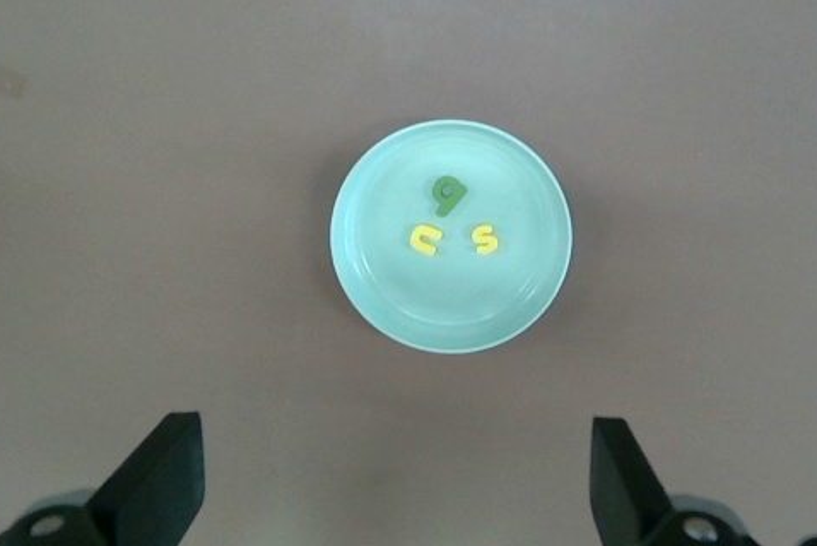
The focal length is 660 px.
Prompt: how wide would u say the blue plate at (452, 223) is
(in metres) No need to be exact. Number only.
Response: 0.20

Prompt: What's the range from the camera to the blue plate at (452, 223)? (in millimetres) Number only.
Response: 565

